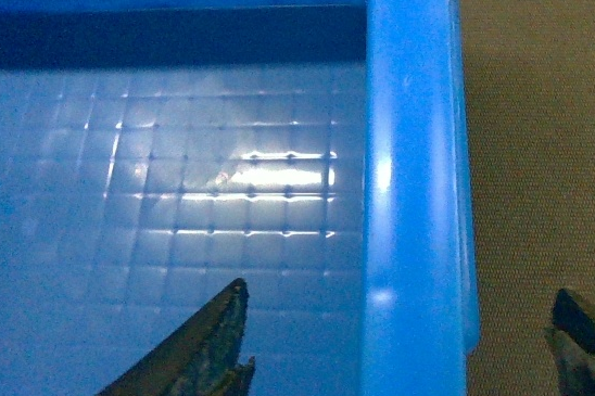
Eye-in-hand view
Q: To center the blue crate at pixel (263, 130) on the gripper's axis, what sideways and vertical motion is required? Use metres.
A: left: 0.064, then down: 0.027
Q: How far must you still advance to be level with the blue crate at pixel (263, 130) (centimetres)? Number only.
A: 16.2
